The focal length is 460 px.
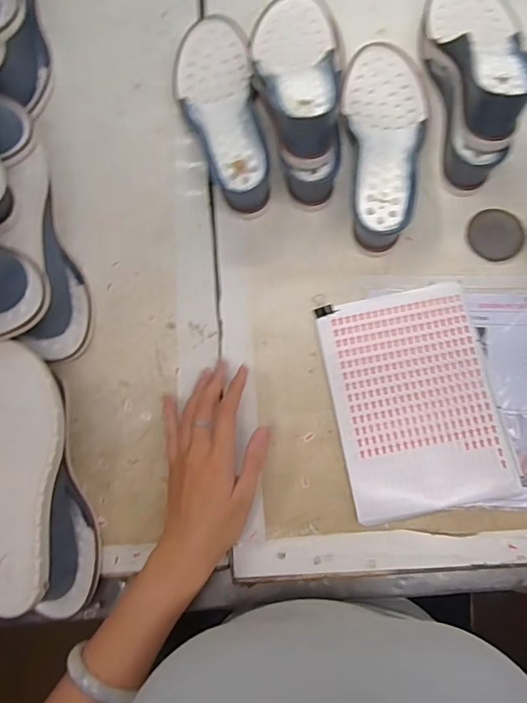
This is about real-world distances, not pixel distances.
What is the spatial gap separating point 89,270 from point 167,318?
10.1 cm

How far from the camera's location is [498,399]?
0.43m

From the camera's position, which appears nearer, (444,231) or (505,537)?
(505,537)

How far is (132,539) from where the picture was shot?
448mm

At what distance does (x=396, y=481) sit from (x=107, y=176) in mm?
446

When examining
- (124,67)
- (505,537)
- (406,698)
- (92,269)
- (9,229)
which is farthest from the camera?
(124,67)

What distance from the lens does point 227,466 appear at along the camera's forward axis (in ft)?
1.28

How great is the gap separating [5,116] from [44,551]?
0.40m

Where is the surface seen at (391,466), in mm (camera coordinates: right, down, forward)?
(122, 110, 424)

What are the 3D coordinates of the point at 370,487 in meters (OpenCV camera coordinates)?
(0.102, 0.129, 0.421)

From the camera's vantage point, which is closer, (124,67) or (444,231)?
(444,231)

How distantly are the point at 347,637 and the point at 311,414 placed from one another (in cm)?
20.7

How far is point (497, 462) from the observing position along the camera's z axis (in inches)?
16.15

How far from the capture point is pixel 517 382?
0.43 metres

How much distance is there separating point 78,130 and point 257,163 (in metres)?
0.22

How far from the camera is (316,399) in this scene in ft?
1.48

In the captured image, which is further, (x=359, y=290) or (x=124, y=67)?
(x=124, y=67)

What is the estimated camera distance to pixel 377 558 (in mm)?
407

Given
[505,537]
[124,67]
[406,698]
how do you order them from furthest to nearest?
[124,67], [505,537], [406,698]

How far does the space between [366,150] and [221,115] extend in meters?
0.16

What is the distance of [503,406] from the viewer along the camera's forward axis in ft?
1.40

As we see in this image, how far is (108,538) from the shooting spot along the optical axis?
0.45m

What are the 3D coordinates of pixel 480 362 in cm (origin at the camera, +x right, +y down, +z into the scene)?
(21.1, 1.2, 43.5)
